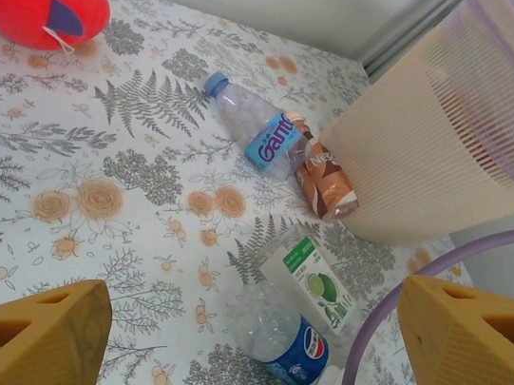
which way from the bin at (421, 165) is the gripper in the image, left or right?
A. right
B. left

B

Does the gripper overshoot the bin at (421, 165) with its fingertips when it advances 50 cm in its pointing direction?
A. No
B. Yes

B

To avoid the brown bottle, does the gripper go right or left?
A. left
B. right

A

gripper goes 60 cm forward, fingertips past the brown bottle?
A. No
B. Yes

B

